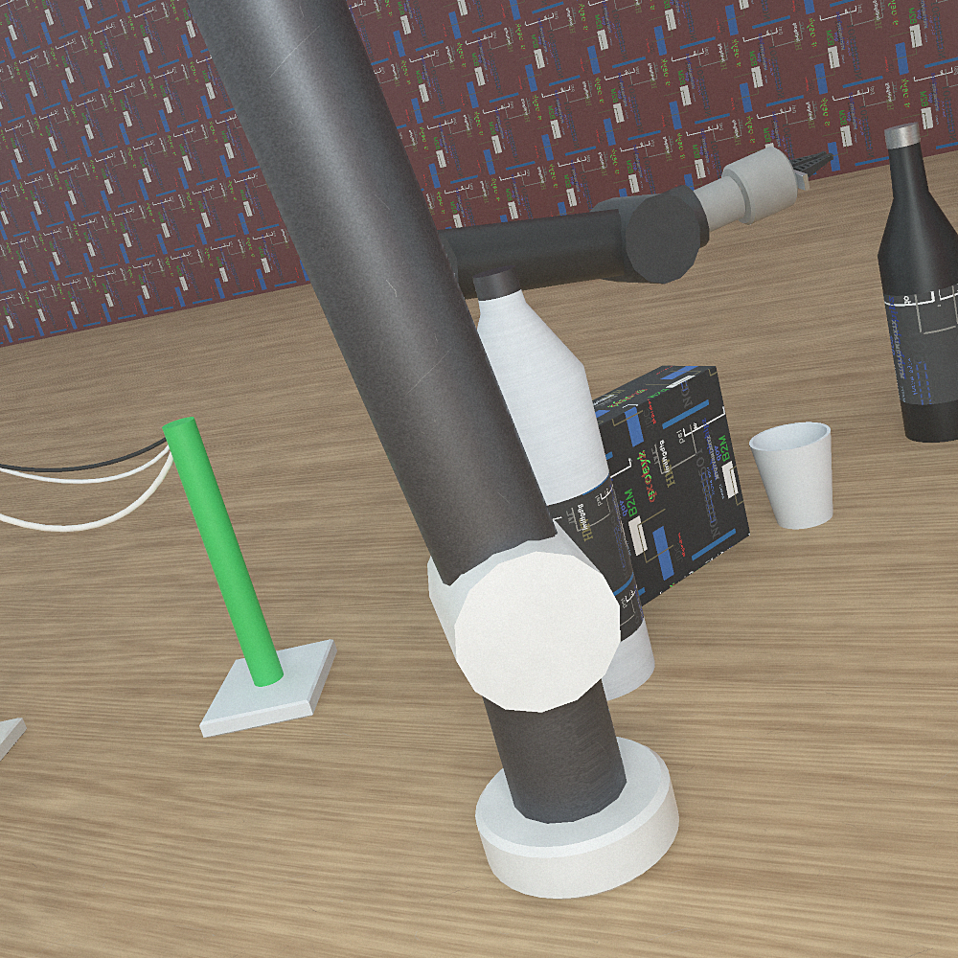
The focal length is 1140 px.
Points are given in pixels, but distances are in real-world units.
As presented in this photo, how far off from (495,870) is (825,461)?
0.507 m

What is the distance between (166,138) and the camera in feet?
13.886

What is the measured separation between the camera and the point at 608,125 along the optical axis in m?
3.449

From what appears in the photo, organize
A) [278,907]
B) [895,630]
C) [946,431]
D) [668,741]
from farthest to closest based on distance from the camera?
[946,431], [895,630], [668,741], [278,907]

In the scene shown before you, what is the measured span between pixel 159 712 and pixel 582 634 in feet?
1.782

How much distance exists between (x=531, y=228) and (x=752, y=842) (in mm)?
728

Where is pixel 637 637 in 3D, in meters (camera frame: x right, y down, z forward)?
(0.114, 0.114, 0.825)

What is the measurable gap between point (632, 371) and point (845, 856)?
3.811ft

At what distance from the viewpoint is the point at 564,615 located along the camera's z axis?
1.931 ft

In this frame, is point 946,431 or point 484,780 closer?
point 484,780

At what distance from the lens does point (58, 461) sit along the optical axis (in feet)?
7.284

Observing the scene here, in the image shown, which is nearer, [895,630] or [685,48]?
[895,630]

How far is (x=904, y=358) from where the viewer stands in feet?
3.653

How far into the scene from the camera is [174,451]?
0.900 meters

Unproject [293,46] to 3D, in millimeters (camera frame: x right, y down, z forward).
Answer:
(-83, -193, 510)

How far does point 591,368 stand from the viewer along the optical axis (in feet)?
5.888

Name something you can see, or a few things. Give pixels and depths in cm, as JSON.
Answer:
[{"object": "cup", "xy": [796, 472], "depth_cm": 99.0}]

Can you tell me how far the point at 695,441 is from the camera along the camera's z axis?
974mm
